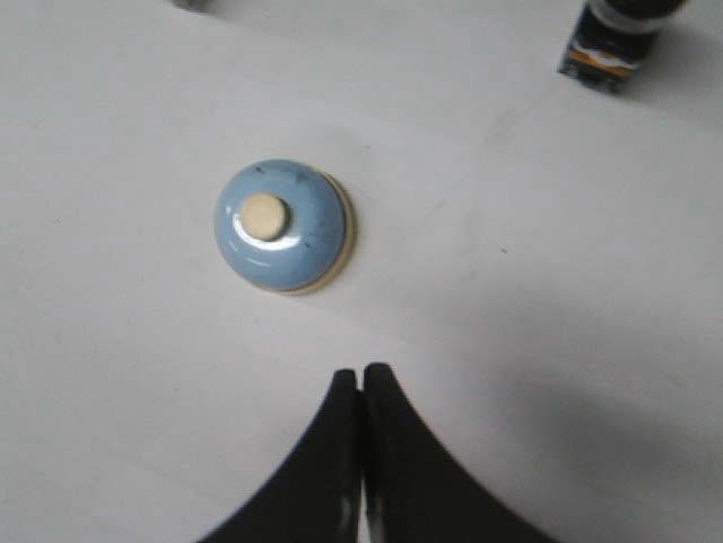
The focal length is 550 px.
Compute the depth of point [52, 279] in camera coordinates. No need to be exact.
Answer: Point [52, 279] sits about 29 centimetres away.
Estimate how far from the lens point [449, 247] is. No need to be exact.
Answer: Roughly 26 centimetres from the viewpoint.
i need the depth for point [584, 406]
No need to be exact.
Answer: Close to 25 centimetres.
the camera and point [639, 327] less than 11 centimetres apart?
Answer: nope
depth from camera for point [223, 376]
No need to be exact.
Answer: About 27 centimetres from the camera.
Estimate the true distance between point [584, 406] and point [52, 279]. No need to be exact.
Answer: Looks like 27 centimetres.
